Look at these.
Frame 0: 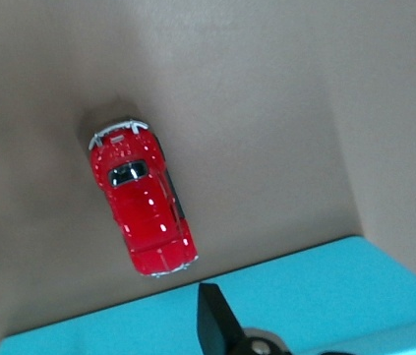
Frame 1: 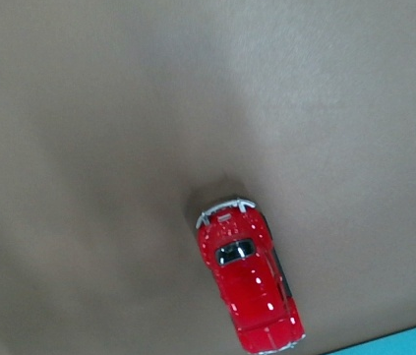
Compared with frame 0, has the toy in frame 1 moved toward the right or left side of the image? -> right
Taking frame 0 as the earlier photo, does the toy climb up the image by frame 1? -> no
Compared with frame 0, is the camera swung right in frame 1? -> no
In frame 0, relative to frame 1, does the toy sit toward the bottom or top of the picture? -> top
